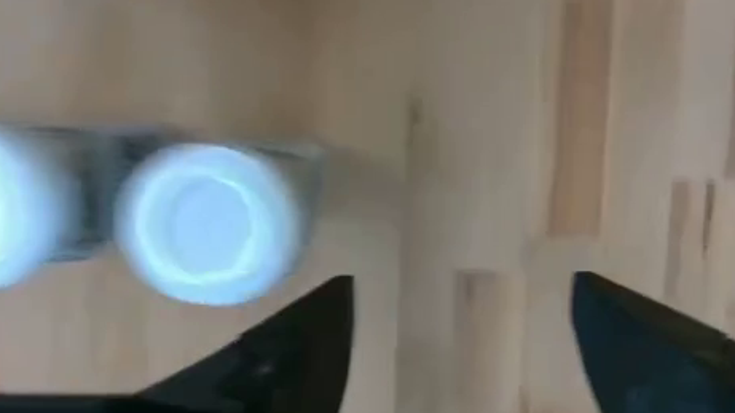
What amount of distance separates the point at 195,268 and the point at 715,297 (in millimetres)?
311

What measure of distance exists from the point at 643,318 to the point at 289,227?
9.4 cm

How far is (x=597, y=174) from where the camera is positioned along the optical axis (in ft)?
0.955

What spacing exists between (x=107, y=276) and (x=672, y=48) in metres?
0.322

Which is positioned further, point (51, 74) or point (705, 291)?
point (705, 291)

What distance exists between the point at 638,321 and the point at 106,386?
26.7 cm

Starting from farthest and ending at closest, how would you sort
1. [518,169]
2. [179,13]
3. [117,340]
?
[518,169] → [117,340] → [179,13]

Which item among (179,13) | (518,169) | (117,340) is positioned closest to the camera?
(179,13)

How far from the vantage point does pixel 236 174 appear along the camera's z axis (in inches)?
5.61

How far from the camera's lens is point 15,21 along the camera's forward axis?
237 mm

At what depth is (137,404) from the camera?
3.8cm

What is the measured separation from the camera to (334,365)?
0.087m

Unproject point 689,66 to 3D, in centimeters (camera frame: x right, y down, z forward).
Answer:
(18.6, -8.1, 27.9)

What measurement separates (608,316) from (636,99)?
24.2 cm

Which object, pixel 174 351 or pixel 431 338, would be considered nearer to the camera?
pixel 174 351

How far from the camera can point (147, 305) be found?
10.25 inches

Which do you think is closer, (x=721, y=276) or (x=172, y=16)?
(x=172, y=16)

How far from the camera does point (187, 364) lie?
0.266 meters

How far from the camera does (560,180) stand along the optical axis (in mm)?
292

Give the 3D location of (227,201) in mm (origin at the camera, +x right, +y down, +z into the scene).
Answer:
(-37, -1, 143)

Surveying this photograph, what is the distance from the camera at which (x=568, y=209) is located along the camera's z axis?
0.295 metres

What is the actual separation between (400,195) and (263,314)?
9.1cm

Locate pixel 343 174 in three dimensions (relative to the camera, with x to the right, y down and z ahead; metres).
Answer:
(-0.011, -0.015, 0.249)
